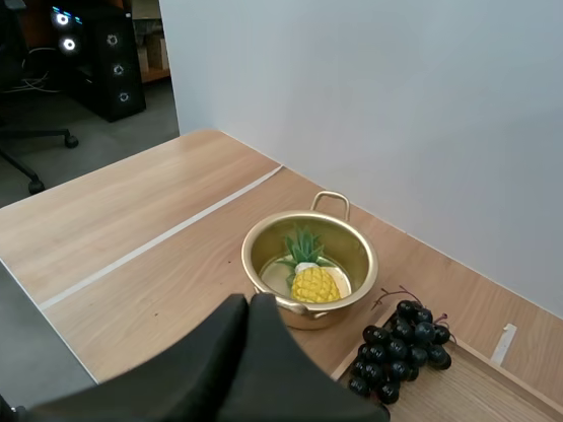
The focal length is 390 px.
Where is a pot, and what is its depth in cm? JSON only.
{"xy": [348, 249], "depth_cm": 52.8}
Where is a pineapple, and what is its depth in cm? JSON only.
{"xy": [311, 284], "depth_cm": 46.3}
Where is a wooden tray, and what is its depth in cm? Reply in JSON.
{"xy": [472, 403], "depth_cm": 41.4}
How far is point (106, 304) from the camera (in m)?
0.482
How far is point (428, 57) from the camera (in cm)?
48.1
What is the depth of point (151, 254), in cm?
55.3
